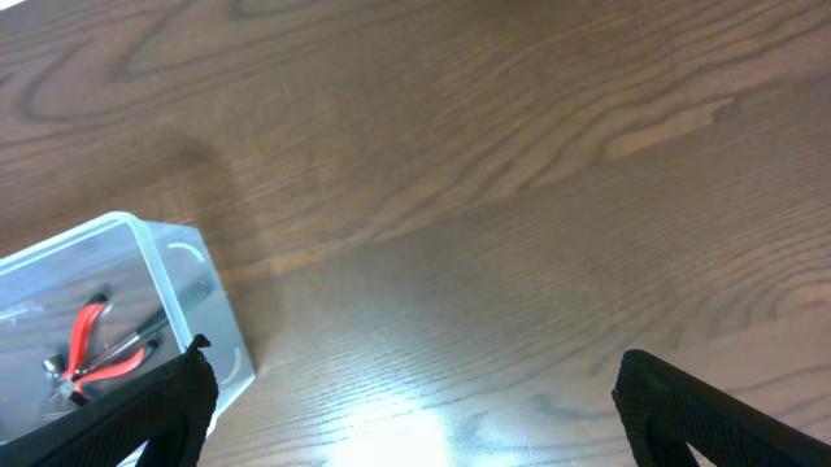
Input: How far left/right must the TCP travel to sit in line with the container at (160, 287)?
Options: 19.0 cm to the right | 19.0 cm to the left
Output: 19.0 cm to the left
Input: How far in the gripper's pointing direction does the container at (160, 287) lie beyond the fingertips?
Options: 5.7 cm | 10.6 cm | 36.2 cm | 19.5 cm
Output: 19.5 cm
